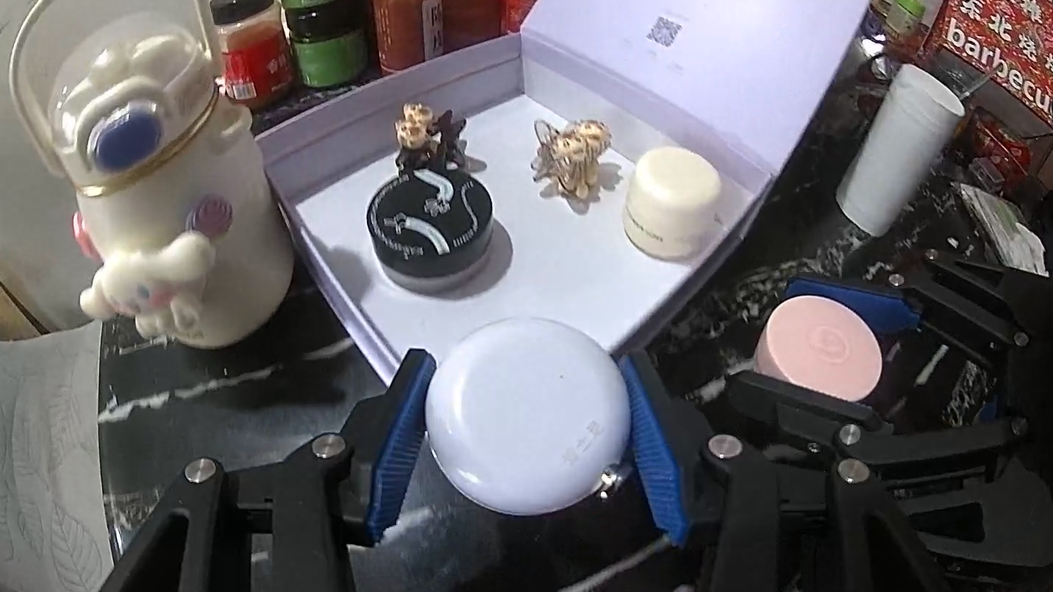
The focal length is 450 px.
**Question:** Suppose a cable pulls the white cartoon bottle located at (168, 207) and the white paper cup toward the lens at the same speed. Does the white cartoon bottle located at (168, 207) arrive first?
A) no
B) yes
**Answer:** B

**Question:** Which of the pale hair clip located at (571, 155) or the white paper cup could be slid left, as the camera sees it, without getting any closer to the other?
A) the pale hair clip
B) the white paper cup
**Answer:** A

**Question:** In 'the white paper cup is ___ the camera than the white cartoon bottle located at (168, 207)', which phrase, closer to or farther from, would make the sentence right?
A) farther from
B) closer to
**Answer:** A

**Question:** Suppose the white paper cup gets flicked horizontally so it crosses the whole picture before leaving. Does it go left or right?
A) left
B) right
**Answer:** A

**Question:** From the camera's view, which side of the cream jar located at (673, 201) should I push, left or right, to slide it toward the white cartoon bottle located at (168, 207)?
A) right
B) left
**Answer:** A

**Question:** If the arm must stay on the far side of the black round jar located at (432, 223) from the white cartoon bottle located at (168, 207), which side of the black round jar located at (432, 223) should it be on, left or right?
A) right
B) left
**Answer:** A

